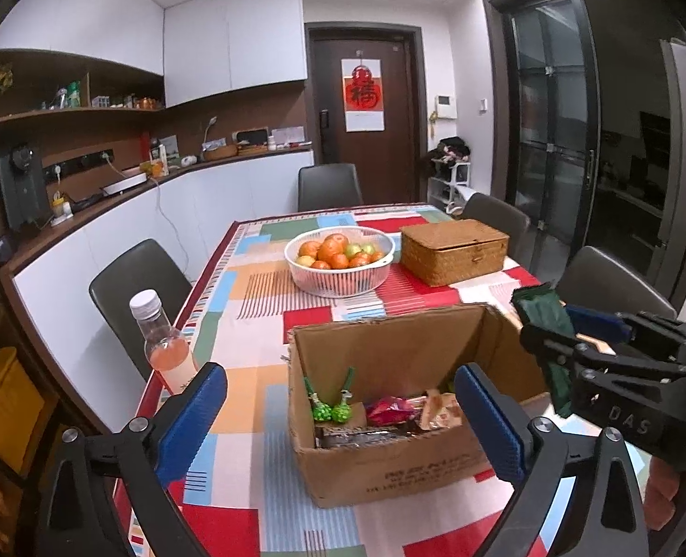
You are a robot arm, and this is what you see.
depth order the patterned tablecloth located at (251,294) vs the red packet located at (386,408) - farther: the patterned tablecloth
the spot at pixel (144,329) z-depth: 279 mm
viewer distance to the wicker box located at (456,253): 592 mm
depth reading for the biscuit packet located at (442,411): 296 mm
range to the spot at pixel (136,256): 734 mm
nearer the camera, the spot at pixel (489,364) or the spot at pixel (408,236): the spot at pixel (489,364)
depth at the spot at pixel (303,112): 1915 mm
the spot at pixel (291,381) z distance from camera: 227 mm
